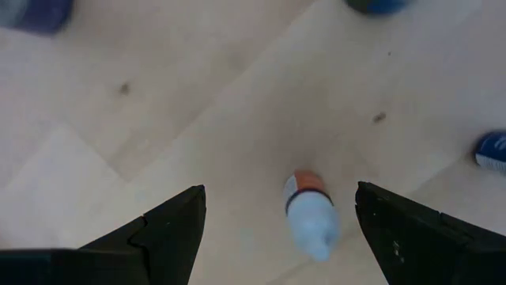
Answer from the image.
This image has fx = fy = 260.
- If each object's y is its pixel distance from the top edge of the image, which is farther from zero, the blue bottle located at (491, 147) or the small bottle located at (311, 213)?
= the small bottle
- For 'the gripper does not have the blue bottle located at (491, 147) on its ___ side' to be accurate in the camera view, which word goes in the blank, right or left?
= left
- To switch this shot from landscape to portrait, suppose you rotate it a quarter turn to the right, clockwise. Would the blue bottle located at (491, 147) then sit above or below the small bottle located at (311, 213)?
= below
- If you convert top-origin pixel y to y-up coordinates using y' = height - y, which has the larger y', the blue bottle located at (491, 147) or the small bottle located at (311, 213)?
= the blue bottle
